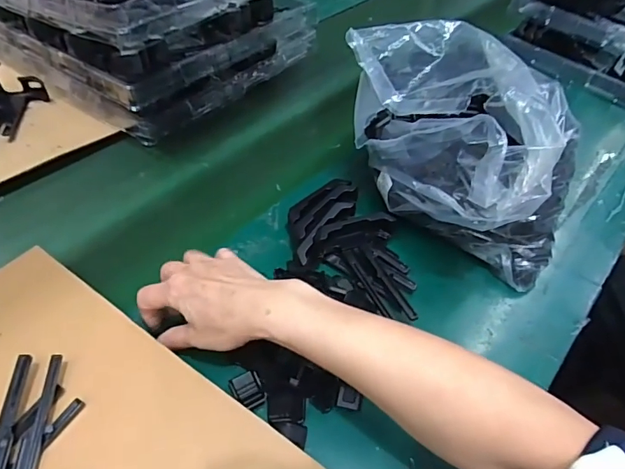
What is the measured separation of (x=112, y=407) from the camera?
1.077 feet

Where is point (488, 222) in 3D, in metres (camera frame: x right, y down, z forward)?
(0.154, -0.011, 0.383)

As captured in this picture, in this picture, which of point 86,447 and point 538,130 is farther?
point 538,130

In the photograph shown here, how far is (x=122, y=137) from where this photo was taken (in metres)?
0.629

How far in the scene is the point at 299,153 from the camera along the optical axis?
2.014 feet

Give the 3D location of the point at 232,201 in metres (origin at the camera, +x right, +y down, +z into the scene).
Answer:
(-0.098, -0.040, 0.552)

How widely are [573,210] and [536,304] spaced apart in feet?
0.536

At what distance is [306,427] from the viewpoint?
35.0cm

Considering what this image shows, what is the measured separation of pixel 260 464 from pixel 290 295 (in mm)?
121

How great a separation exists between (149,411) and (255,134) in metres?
0.424

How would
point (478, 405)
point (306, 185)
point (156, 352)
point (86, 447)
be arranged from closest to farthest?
point (478, 405), point (86, 447), point (156, 352), point (306, 185)

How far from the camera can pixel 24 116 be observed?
0.645 metres

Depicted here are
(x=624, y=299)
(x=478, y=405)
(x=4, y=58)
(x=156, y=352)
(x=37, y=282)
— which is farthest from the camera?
(x=4, y=58)

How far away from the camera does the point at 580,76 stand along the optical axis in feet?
2.400

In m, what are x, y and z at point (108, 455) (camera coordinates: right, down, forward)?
(-0.145, 0.157, 0.309)

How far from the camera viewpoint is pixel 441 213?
1.385ft

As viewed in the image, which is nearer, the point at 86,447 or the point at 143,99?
the point at 86,447

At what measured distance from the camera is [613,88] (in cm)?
72.7

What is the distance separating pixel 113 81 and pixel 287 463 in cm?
49.7

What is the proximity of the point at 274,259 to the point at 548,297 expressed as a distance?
0.942 feet

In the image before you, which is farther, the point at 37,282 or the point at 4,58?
the point at 4,58

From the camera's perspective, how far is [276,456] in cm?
30.6

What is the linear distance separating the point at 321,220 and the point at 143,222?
0.701ft
